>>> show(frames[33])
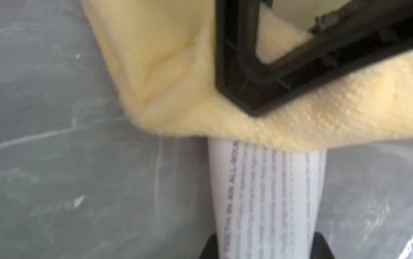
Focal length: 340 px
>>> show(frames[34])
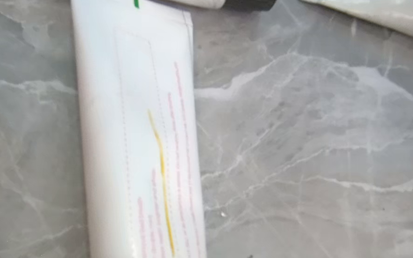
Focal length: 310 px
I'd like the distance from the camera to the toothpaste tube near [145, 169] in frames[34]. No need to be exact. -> 4 inches
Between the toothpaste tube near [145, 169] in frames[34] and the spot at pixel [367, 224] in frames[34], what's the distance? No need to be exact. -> 3 inches
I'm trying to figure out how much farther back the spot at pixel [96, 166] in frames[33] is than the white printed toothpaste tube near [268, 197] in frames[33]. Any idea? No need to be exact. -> 1 inch
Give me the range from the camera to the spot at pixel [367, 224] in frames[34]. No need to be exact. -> 5 inches
